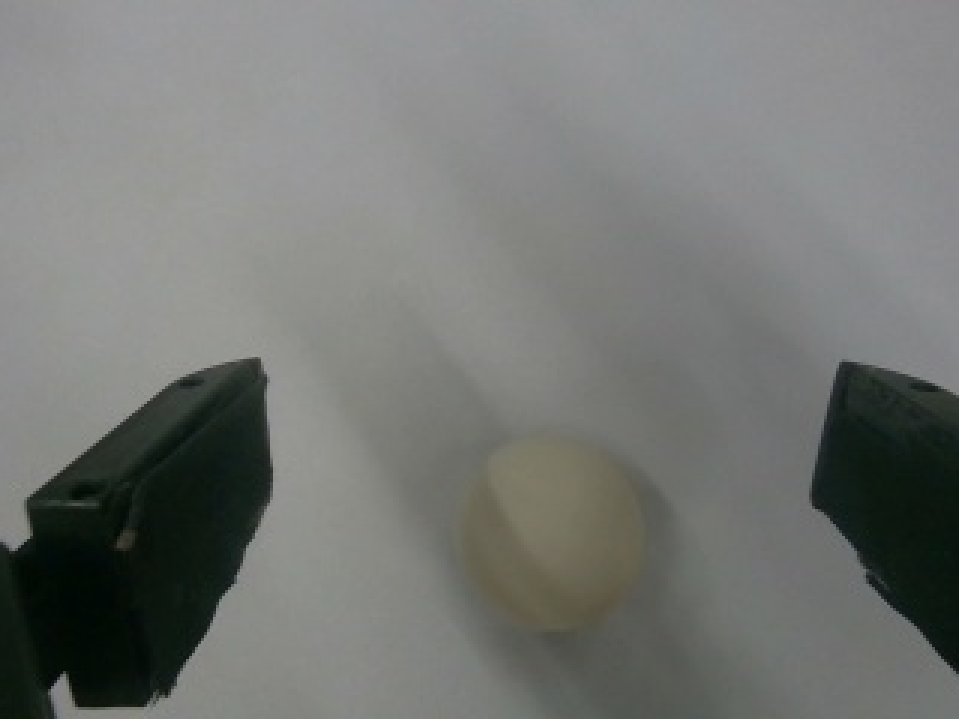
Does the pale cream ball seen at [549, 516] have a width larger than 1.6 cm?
Yes
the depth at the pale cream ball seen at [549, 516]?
Approx. 12.5 cm
